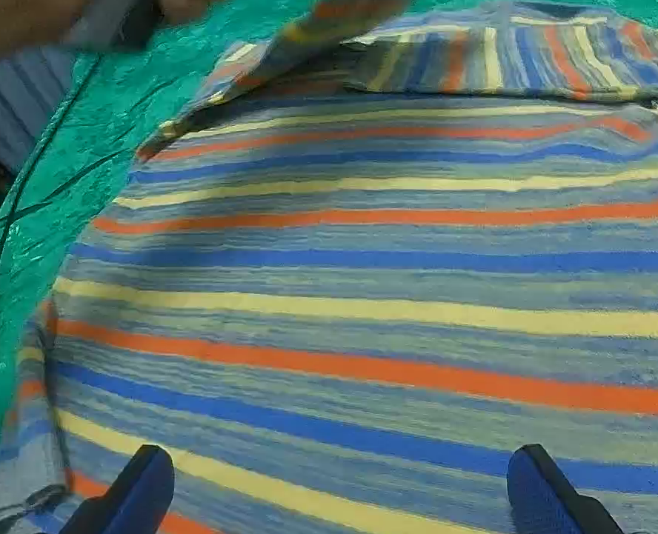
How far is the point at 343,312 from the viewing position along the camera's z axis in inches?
7.03

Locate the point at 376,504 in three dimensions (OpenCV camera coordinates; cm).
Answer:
(1.4, 7.0, 12.2)

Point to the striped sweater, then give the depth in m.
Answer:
(406, 290), 0.176 m

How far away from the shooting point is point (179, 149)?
335 mm

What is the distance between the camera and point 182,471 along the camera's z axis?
0.494ft

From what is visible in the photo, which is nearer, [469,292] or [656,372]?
[656,372]

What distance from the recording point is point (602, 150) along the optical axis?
7.62 inches

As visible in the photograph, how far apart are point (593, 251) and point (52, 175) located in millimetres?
470

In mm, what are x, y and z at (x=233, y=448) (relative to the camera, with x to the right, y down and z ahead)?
(-34, 64, 151)

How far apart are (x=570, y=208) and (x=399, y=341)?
3.72 inches

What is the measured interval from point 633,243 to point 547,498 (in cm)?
11.4

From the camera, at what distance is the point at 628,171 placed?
0.578 ft

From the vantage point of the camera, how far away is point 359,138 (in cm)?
26.8

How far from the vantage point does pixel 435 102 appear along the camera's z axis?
28.0 cm

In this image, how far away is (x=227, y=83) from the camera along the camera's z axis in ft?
1.215

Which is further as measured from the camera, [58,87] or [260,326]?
[58,87]

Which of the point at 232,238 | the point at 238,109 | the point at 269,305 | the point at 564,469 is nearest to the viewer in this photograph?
the point at 564,469

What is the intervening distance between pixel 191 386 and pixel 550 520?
14.5 centimetres
